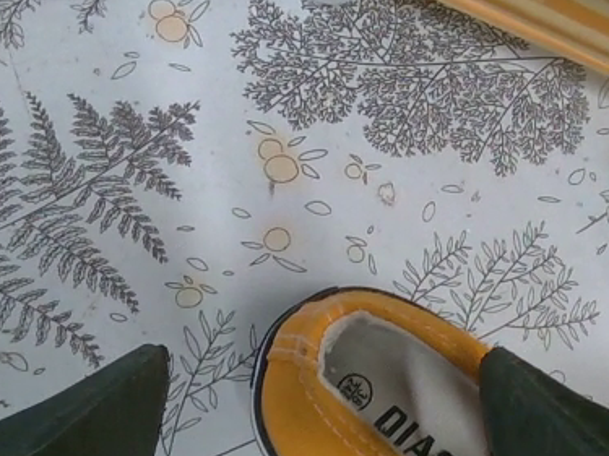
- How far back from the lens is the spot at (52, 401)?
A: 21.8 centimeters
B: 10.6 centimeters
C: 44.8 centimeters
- B
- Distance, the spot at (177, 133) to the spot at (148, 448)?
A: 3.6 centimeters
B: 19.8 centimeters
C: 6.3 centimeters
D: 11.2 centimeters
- D
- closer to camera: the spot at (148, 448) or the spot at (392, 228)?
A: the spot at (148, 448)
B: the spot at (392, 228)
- A
